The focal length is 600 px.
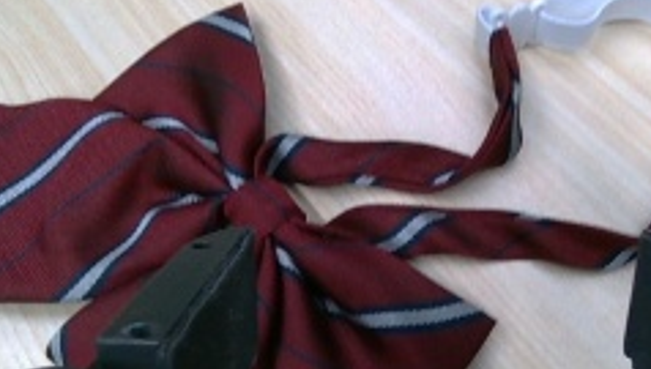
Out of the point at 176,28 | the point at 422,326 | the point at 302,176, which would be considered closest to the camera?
the point at 422,326

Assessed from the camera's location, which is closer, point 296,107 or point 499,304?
point 499,304

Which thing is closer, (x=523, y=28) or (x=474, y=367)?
(x=474, y=367)

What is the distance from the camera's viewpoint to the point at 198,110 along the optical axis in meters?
0.176

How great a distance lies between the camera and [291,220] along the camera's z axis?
0.152m

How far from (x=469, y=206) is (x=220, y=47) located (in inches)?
3.31

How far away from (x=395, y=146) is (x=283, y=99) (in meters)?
0.039

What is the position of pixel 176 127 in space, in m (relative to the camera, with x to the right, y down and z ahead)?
(-0.041, -0.016, 0.173)

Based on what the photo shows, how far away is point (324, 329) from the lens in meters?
0.148

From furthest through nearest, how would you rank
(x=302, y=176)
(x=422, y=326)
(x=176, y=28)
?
(x=176, y=28)
(x=302, y=176)
(x=422, y=326)

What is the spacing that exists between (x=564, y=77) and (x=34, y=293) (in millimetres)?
158

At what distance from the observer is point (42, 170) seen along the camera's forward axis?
172 millimetres

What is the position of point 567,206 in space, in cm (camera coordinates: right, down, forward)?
(6.8, 0.6, 16.0)

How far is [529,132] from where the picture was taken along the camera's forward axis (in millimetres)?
169

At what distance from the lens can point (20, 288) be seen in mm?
158

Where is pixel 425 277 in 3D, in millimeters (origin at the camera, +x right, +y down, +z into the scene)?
(25, 23, 143)

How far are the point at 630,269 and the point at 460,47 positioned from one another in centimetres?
8.2

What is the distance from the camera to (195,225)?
0.520 feet

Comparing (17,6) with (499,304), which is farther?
(17,6)

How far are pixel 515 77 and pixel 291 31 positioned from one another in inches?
2.85

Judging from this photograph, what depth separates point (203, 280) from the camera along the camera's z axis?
8.0cm

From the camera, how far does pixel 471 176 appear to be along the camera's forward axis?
166mm
